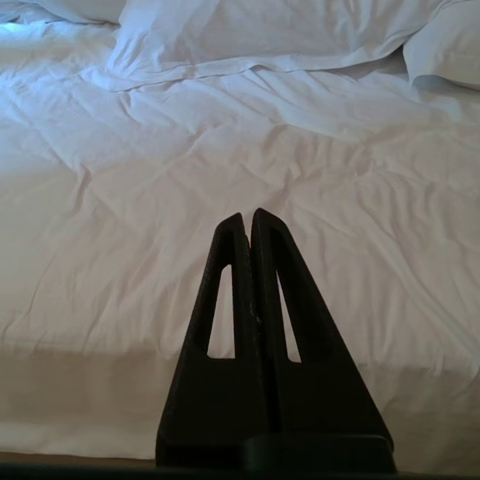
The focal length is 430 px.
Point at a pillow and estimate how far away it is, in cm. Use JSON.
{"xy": [190, 39], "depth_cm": 93.2}
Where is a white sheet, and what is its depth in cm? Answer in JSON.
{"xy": [3, 215], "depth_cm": 62.0}
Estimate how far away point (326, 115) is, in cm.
81.7
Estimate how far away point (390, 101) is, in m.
0.850
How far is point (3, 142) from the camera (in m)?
0.758
